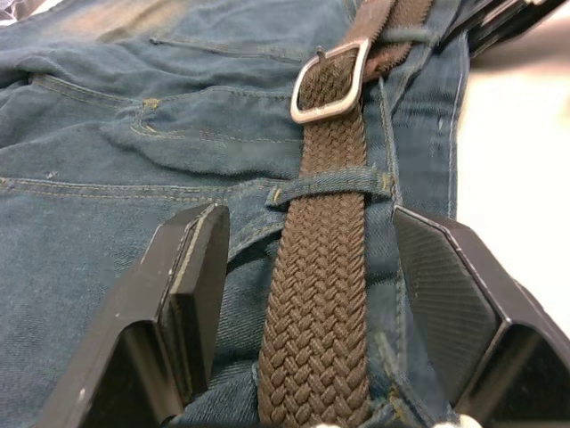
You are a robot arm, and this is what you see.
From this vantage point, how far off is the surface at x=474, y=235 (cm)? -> 7.3 cm.
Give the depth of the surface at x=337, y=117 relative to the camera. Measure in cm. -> 18.0 cm.
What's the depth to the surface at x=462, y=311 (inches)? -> 2.6 in.
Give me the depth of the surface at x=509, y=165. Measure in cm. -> 17.5 cm.
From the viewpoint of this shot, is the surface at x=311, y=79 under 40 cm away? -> Yes.
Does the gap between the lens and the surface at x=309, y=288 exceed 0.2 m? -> No.
